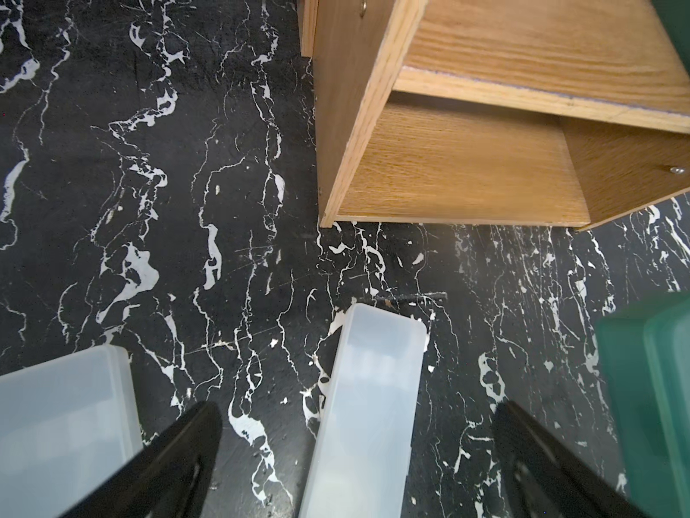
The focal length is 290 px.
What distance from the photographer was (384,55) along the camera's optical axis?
10.7 cm

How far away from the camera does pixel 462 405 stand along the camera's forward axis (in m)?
0.258

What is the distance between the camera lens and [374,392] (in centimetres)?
22.4

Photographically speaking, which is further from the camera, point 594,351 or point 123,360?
point 594,351

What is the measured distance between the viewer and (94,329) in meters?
0.221

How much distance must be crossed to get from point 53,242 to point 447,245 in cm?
33.6

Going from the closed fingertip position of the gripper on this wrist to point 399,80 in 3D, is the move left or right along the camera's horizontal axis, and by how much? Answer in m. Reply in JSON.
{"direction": "right", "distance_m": 0.018}

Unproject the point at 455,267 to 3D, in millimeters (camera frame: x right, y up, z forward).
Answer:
(114, -8, 293)

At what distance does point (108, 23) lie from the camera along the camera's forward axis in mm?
284

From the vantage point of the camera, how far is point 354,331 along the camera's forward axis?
0.233 metres

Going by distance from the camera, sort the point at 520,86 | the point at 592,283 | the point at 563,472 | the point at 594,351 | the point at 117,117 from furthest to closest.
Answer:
the point at 592,283
the point at 594,351
the point at 117,117
the point at 520,86
the point at 563,472

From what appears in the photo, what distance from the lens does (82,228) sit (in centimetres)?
23.6

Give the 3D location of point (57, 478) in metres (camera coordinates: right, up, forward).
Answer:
(-0.168, -0.121, 0.180)

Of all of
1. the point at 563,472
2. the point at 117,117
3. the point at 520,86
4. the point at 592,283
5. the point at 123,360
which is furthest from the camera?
the point at 592,283

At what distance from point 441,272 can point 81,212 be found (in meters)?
0.314

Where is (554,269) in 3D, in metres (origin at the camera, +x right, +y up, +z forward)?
(0.239, -0.011, 0.317)

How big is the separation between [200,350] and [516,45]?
27.0 cm

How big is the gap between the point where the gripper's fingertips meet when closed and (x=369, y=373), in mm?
136

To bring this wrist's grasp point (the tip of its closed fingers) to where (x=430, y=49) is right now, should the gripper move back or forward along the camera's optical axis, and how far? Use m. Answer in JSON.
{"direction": "forward", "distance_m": 0.022}

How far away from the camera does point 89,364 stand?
0.637 ft

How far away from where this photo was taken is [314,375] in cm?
24.3

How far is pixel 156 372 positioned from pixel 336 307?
0.465 ft

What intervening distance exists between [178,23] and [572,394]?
0.534 meters

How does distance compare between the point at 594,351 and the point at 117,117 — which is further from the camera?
the point at 594,351

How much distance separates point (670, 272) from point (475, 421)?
1.122ft

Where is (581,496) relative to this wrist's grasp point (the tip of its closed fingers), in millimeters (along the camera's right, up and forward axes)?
(44, 3, -38)

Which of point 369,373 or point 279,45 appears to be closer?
point 369,373
